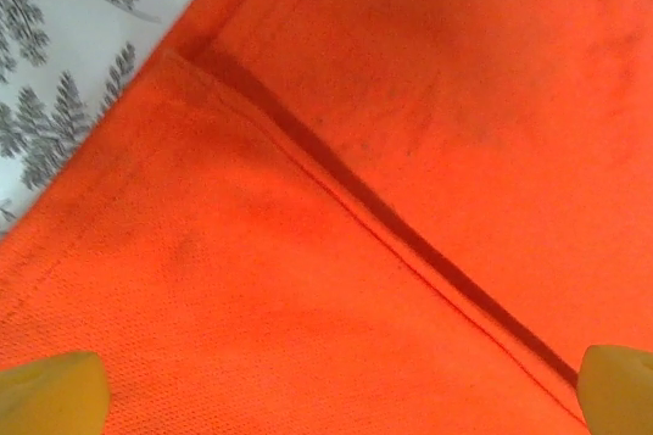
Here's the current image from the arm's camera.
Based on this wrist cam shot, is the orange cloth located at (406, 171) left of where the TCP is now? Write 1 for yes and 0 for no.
0

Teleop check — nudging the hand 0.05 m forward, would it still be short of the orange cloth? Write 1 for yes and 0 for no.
1

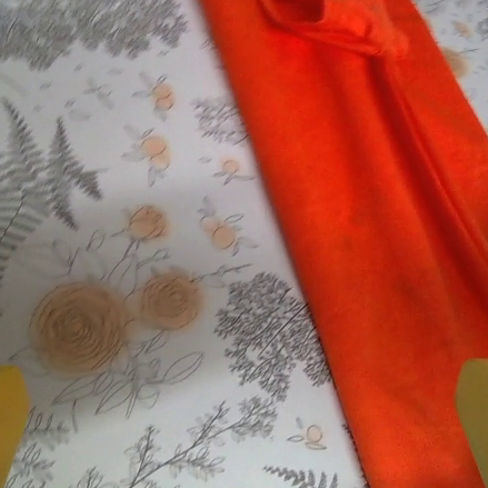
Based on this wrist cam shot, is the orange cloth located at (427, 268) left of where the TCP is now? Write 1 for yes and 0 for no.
0

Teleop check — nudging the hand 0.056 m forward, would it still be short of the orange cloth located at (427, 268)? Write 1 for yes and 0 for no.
1

